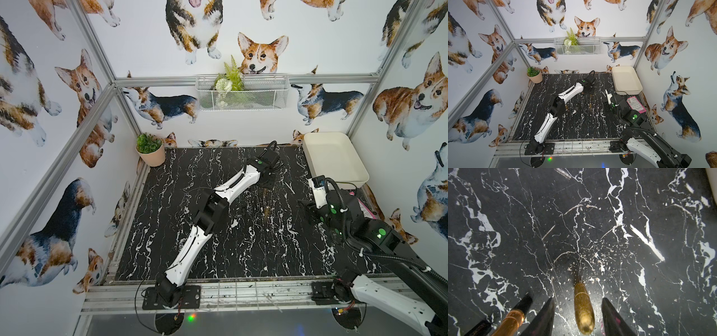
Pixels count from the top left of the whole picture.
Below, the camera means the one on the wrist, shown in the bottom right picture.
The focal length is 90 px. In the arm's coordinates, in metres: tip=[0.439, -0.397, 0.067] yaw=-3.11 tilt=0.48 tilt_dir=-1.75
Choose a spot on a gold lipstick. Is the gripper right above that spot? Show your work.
Gold lipstick: at (583, 307)
Going straight down, the gripper lands at: (579, 303)
Error right in the image ≈ 0.003 m
Error up in the image ≈ 0.001 m
Image right, in the arm's axes = (cos(yaw), sin(yaw)) = (cos(-3.11), sin(-3.11)) = (-1.000, -0.032)
Image up, in the arm's axes = (-sin(yaw), cos(yaw)) = (0.032, -1.000)
Move = error right × image right + error up × image up = 0.003 × (-1.000, -0.032) + 0.001 × (0.032, -1.000) = (-0.003, -0.001) m
New position = tip + move = (0.439, -0.397) + (-0.003, -0.001) = (0.436, -0.398) m
Length of the move = √((-0.003)² + (-0.001)²) = 0.003 m
Lined up (within 0.02 m)? 0.003 < 0.02, so yes
